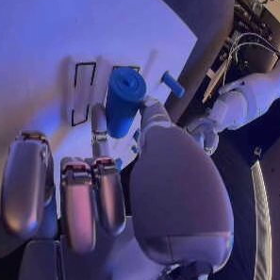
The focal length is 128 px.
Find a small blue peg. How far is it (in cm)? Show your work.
Position in the image: (173, 84)
Endpoints: (163, 75), (183, 95)
Size in the image = √((183 − 163)² + (95 − 75)²) = 28 px
Actual size ≈ 4.4 cm
Depth = focal length × actual size / size in the image = 128 × 4.4 / 28 = 20.1 cm
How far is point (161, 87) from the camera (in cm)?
24.3
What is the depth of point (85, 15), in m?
0.074
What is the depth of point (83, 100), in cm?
11.4
